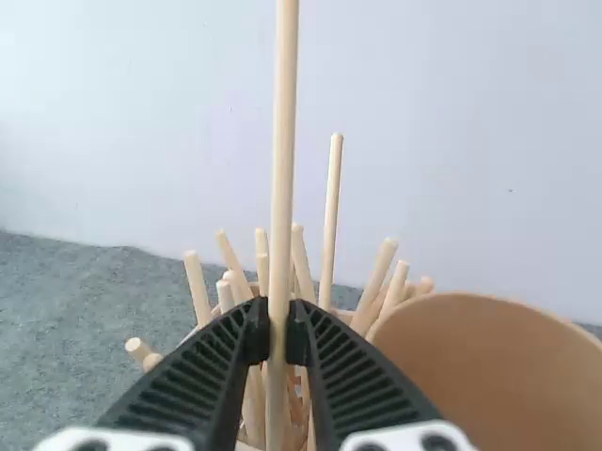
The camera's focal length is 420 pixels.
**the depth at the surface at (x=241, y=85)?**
~394 millimetres

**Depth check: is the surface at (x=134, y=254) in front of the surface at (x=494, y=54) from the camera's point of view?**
Nope

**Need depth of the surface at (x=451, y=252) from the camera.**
~436 millimetres

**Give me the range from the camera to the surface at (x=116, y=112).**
~433 millimetres

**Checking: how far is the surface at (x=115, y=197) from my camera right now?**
~487 millimetres

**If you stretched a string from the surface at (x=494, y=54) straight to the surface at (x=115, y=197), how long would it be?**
~412 millimetres

